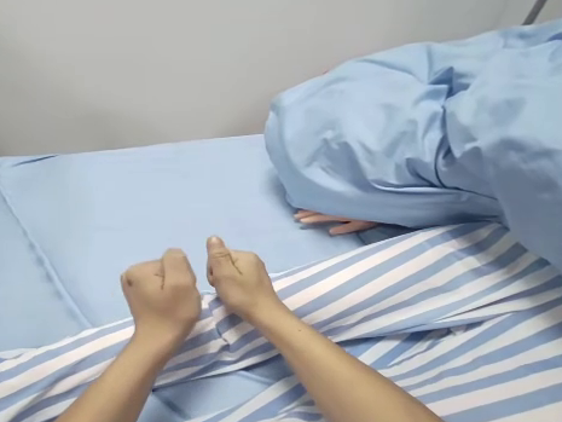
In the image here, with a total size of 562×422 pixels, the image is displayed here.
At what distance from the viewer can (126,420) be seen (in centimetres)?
21.5

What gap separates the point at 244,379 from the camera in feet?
1.261

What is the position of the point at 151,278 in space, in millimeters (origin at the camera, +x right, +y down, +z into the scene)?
(-101, 68, 274)

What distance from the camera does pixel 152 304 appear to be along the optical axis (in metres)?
0.264

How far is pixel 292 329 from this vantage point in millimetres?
301

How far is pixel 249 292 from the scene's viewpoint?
1.067ft

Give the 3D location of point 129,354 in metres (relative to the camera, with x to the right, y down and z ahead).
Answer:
(-0.111, 0.136, 0.242)

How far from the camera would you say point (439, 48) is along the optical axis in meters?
0.540

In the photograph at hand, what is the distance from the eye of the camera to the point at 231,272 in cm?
33.5

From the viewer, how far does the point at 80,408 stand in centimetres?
20.5

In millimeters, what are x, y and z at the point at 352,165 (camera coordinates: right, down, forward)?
(87, -70, 518)

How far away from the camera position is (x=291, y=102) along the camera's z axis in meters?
0.586
